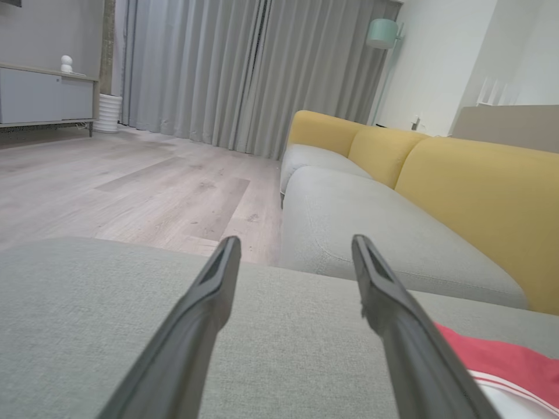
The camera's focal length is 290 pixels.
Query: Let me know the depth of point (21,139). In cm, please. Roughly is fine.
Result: 207
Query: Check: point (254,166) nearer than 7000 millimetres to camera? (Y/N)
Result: Y.
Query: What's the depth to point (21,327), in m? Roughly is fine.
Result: 0.23
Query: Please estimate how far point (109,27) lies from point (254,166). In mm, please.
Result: 1865
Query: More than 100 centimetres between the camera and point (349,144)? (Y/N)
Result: Y.
